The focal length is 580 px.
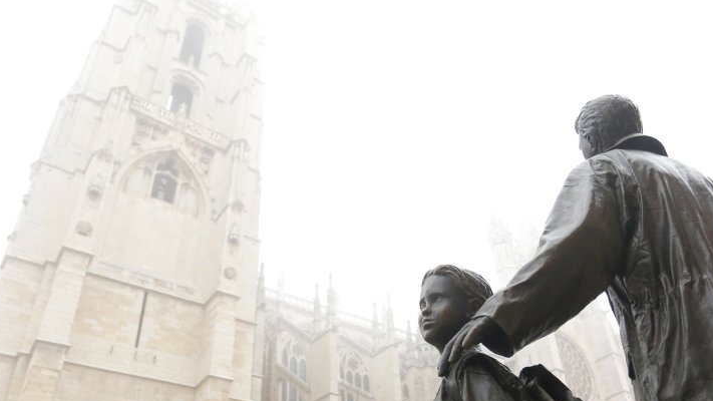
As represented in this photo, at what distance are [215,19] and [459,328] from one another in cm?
2717

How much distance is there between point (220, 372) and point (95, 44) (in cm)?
1294

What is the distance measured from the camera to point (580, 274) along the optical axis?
5.51ft

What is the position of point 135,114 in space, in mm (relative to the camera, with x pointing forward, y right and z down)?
(20664, -7289, -2845)

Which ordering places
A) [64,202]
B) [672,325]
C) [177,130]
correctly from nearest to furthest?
[672,325]
[64,202]
[177,130]

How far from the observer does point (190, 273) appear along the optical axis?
18889 mm

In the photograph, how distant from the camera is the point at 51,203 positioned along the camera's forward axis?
691 inches

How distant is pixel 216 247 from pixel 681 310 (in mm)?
18668

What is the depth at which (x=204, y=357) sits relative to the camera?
56.2 ft

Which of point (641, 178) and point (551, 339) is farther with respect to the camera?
point (551, 339)

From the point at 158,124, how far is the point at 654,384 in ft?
69.3

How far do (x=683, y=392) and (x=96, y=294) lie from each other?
17.1 metres

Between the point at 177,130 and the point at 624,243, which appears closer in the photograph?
the point at 624,243

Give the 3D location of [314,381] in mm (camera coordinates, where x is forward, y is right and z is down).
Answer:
(24123, -1673, 7445)

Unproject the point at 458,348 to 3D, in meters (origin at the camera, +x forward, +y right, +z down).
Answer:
(1.61, 0.29, 0.42)

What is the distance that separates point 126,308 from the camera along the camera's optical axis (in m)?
16.9

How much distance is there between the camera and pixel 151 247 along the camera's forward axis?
18.7 meters

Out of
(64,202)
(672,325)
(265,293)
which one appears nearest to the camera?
(672,325)

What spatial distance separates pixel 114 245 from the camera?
1791 cm

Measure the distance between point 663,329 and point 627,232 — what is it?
13.1 inches

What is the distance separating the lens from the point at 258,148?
22.3 meters

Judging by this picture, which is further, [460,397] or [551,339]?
[551,339]

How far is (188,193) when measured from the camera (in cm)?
2076
